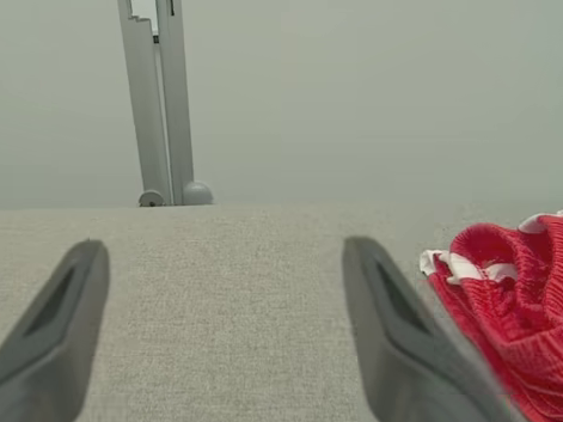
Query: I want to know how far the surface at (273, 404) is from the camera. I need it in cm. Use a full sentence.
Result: The camera's distance to the surface at (273, 404) comes out to 27.8 centimetres.
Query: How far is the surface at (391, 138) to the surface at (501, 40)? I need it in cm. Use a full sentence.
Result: The surface at (391, 138) and the surface at (501, 40) are 17.3 centimetres apart.
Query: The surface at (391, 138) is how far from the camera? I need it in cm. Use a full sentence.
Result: In this image, the depth of the surface at (391, 138) is roughly 80.6 centimetres.
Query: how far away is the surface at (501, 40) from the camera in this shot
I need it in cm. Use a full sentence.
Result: The image puts the surface at (501, 40) at a depth of 75.4 centimetres.
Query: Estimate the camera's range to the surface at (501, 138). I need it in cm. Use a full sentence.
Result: The distance between the lens and the surface at (501, 138) is 81.3 centimetres.
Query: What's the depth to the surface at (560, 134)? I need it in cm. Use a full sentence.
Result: From the lens, the surface at (560, 134) is about 81.3 centimetres away.
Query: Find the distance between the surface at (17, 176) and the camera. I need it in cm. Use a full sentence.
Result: The distance between the lens and the surface at (17, 176) is 78.7 centimetres.
